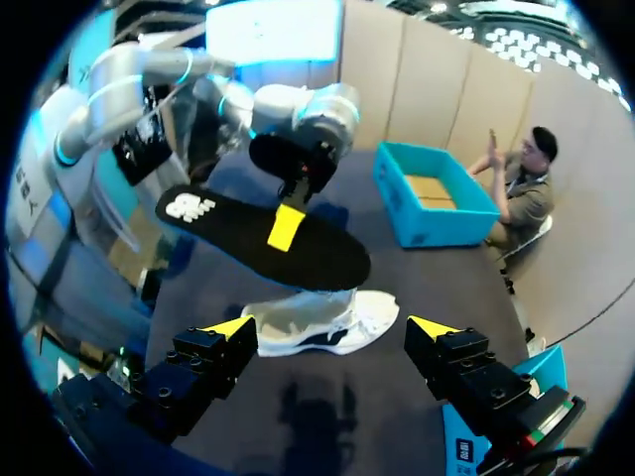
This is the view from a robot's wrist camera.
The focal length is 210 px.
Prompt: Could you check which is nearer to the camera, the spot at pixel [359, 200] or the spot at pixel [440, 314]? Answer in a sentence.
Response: Checking the spot at pixel [359, 200] against the spot at pixel [440, 314], the one with less depth is the spot at pixel [440, 314].

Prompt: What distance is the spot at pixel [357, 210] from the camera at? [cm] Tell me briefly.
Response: The spot at pixel [357, 210] sits 61.7 centimetres from the camera.

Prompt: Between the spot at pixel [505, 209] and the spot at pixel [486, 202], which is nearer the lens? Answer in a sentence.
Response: When the spot at pixel [486, 202] and the spot at pixel [505, 209] are compared by distance to the camera, the closer is the spot at pixel [486, 202].

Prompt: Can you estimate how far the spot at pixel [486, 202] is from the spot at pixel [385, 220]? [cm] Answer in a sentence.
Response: From the spot at pixel [385, 220] to the spot at pixel [486, 202] it is 33.5 centimetres.

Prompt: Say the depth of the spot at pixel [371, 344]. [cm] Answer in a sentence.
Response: The spot at pixel [371, 344] lies at roughly 37.5 centimetres from the camera.

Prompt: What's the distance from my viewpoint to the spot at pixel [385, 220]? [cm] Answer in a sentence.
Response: In this image, the depth of the spot at pixel [385, 220] is roughly 59.8 centimetres.

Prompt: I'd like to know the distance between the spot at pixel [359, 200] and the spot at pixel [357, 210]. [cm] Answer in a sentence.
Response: The spot at pixel [359, 200] and the spot at pixel [357, 210] are 4.8 centimetres apart.

